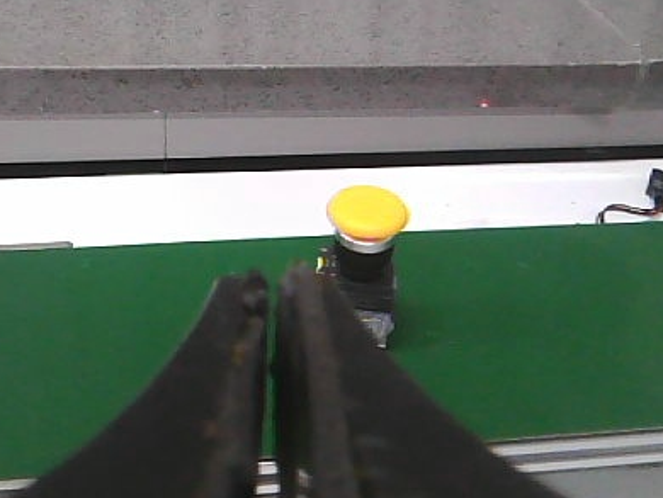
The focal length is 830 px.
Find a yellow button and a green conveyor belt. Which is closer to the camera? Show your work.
Yellow button: at (368, 213), depth ≈ 37.8 cm
Green conveyor belt: at (629, 327), depth ≈ 43.2 cm
Comparison: 37.8 < 43.2
Answer: yellow button
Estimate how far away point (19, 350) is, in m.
0.403
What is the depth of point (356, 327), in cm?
9.7
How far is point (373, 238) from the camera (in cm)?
37.3
